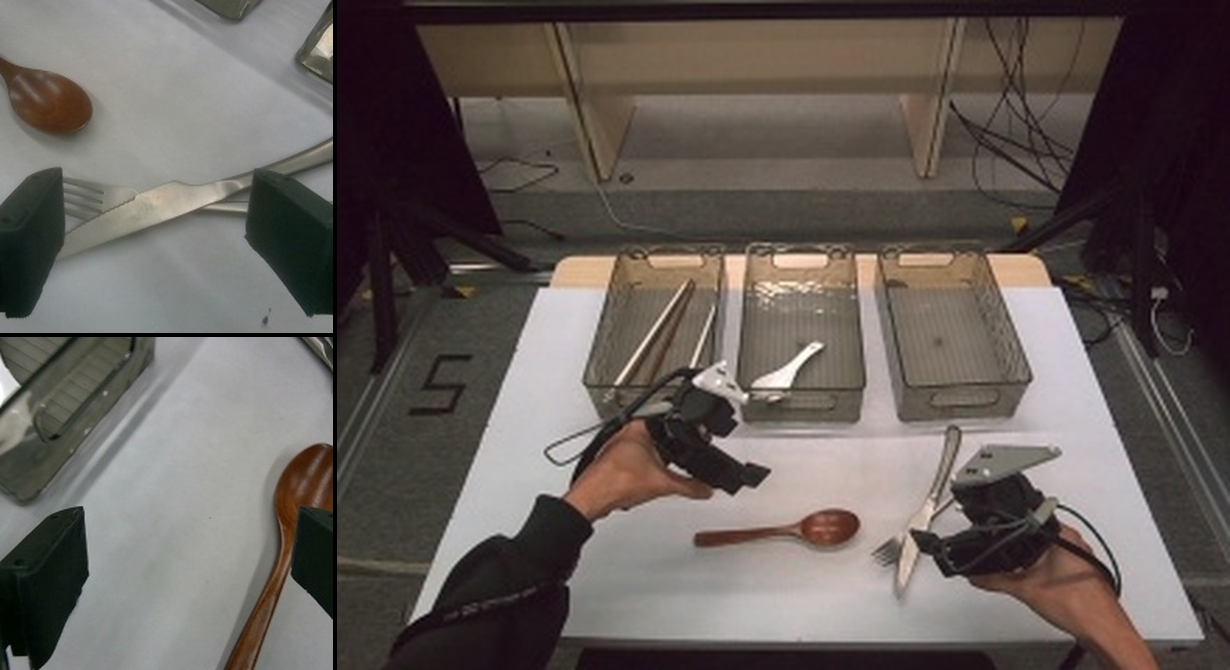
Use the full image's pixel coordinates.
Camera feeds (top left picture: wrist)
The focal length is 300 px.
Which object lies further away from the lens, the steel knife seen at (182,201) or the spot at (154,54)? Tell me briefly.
the spot at (154,54)
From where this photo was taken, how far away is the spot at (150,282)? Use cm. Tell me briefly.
The depth is 16 cm.
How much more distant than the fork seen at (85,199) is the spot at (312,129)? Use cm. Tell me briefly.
by 3 cm
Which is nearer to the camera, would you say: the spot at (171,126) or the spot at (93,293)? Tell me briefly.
The spot at (93,293) sits closer.
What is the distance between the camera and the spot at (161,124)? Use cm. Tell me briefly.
20 cm or so.
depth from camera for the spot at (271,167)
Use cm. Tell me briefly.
Around 20 cm.
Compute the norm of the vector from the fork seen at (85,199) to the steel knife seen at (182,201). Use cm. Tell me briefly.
About 6 cm apart.
